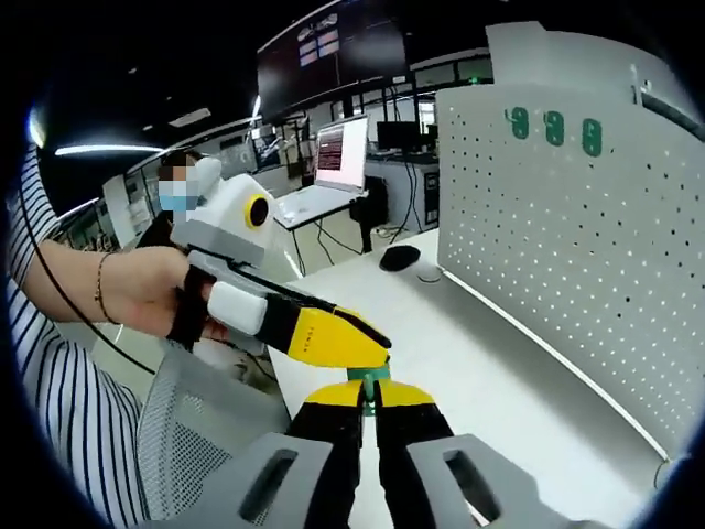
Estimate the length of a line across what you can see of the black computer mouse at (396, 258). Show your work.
Actual span ≈ 8.6 cm
Endpoints: (382, 258), (419, 258)
Apparent span = 419 - 382 = 37 px
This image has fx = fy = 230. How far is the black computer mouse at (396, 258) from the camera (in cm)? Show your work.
Depth = focal length · actual span / apparent span = 230 · 8.6 / 37 = 53.5 cm
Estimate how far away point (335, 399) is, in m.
0.081
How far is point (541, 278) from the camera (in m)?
0.270
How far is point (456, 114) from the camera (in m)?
0.296
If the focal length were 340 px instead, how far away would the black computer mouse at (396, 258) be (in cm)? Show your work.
Depth = focal length · actual span / apparent span = 340 · 8.6 / 37 = 79.0 cm
